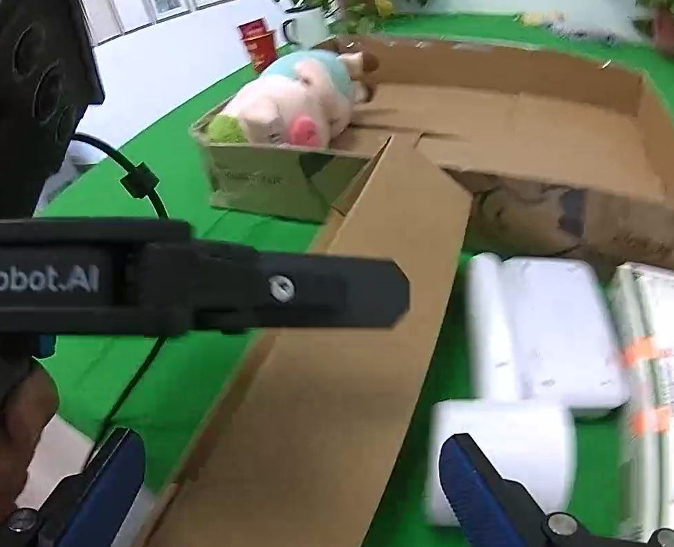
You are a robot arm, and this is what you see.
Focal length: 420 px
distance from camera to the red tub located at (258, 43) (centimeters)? Approximately 70.7 cm.
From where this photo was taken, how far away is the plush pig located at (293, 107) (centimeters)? Close to 32.3 cm.
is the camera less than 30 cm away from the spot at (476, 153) no
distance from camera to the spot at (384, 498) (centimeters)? It's 17.7 cm away.
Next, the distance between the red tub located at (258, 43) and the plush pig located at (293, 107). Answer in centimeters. Estimated: 50.3 cm.
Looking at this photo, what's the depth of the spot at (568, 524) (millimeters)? Roughly 68 mm from the viewpoint.
